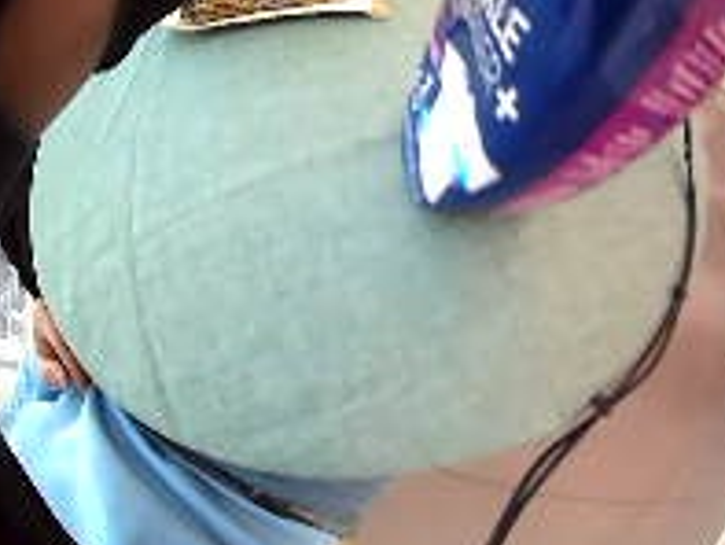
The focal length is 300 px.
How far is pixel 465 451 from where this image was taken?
6.23 inches

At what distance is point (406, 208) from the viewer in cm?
17.9

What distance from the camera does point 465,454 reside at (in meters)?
0.158

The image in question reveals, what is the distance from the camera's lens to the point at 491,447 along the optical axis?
0.159 m

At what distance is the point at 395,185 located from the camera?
0.593ft
